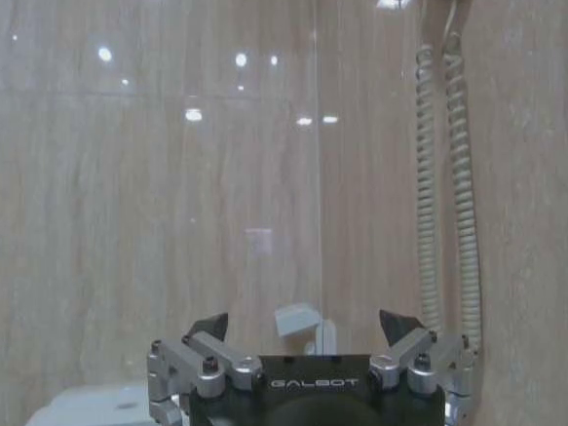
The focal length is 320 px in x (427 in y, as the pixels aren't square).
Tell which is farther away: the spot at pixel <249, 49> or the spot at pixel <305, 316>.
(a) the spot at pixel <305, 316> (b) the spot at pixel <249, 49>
(b) the spot at pixel <249, 49>
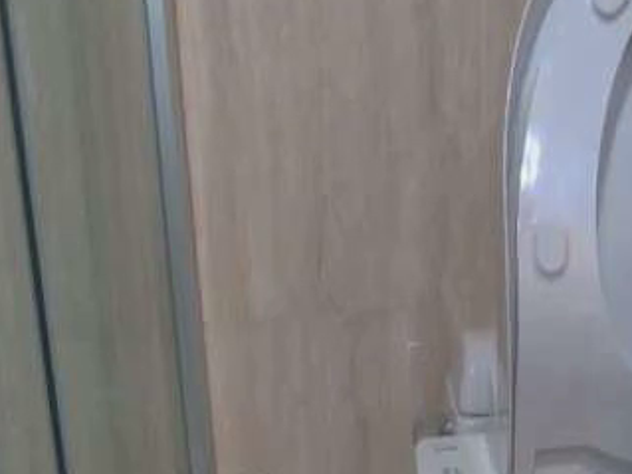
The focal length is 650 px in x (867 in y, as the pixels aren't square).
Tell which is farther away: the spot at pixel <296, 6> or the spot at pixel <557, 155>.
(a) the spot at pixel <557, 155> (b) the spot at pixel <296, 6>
(b) the spot at pixel <296, 6>
